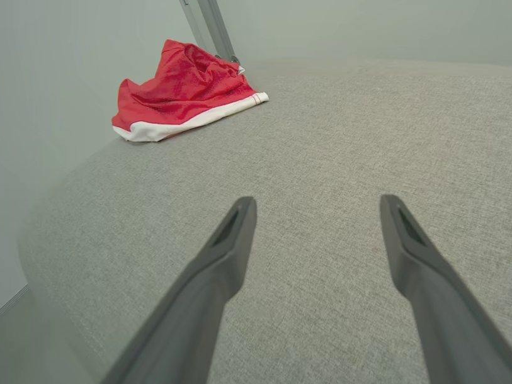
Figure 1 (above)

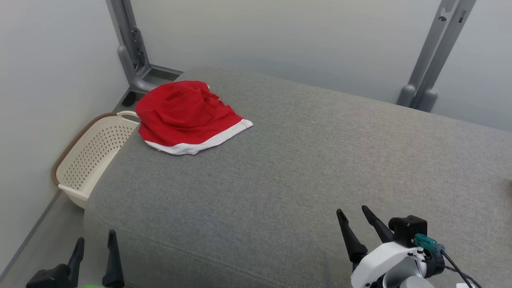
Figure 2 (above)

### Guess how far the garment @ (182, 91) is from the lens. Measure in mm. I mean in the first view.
Approx. 435 mm

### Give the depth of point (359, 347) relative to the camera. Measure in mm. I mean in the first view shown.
Approx. 167 mm

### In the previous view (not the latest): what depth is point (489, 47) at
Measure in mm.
Approx. 543 mm

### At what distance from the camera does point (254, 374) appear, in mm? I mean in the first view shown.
Approx. 186 mm

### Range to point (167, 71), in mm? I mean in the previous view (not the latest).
Approx. 420 mm

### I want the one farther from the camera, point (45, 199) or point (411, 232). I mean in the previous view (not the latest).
Point (45, 199)

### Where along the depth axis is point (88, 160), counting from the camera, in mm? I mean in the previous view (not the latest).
Approx. 471 mm

